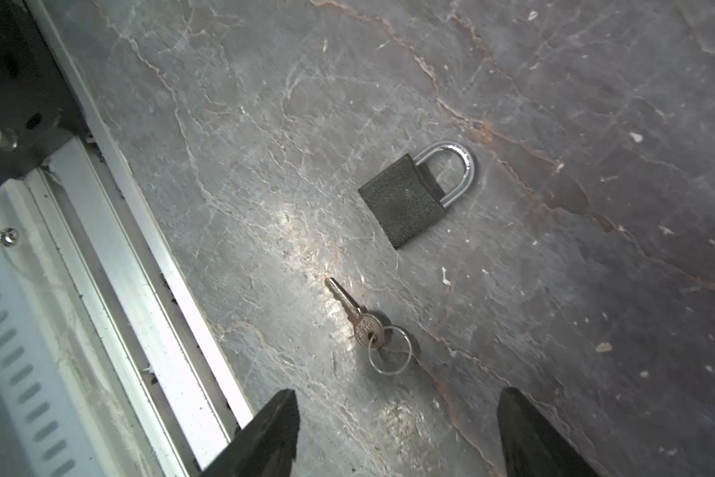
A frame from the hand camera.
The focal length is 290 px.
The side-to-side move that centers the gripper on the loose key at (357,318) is 19 mm to the left.
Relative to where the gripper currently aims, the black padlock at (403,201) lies 4 mm to the right and 47 mm up.
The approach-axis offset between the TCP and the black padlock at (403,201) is 61 mm.
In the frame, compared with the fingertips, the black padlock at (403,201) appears higher.
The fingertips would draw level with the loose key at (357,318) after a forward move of 50 mm.
